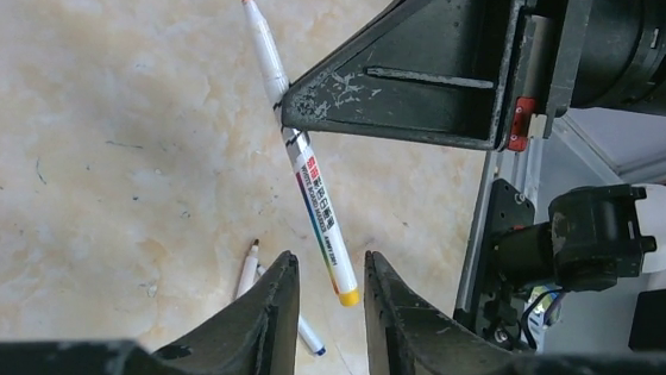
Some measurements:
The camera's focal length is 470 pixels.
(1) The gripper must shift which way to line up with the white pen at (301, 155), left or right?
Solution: Should be left.
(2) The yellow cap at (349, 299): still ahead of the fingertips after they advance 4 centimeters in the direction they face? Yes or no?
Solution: no
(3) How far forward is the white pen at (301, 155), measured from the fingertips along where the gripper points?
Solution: 4.8 centimeters or so.
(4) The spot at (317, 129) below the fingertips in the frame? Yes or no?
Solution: No.
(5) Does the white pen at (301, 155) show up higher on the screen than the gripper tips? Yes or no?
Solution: Yes.
